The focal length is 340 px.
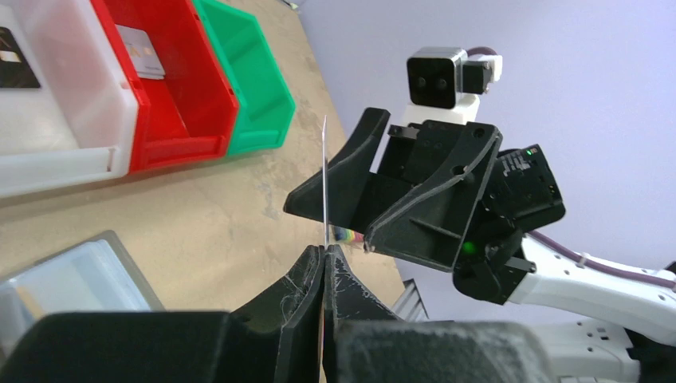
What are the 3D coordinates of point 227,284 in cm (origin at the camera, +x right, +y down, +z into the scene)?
(-12.7, 9.8, 37.6)

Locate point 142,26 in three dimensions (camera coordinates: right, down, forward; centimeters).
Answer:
(-22.7, -19.0, 38.3)

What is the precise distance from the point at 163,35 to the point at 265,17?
13.53 inches

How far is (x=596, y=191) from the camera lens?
0.610 m

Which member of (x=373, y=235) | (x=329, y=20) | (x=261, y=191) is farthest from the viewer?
(x=329, y=20)

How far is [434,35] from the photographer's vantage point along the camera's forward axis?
706mm

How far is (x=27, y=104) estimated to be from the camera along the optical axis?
27.2cm

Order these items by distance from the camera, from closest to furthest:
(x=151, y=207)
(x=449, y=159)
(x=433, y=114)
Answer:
(x=449, y=159) < (x=433, y=114) < (x=151, y=207)

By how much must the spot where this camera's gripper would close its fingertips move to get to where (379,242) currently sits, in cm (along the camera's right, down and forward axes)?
(2.7, 0.0, 3.2)

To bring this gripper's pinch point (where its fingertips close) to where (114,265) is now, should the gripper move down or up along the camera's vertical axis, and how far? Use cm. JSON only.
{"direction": "down", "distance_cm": 3.2}

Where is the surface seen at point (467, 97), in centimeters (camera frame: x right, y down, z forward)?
(9.7, -7.6, 26.7)

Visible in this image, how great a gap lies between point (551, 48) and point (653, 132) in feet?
0.716

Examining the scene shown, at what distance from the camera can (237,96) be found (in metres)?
0.377

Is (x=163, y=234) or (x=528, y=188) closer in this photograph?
(x=528, y=188)

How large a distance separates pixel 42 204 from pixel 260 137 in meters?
0.237

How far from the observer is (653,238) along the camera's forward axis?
22.99 inches

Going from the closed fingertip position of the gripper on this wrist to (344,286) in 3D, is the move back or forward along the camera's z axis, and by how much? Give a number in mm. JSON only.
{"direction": "back", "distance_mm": 54}

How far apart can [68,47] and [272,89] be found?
24.1 cm

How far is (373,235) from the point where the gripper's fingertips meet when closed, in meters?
0.035

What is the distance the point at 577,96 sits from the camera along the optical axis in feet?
1.983

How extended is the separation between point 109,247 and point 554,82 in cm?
71.3

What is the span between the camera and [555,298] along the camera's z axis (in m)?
0.341

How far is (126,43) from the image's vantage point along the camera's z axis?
364 mm

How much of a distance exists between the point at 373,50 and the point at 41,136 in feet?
2.132

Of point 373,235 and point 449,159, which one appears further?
point 449,159

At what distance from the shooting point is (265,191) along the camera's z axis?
48.7cm

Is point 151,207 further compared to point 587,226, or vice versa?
point 587,226
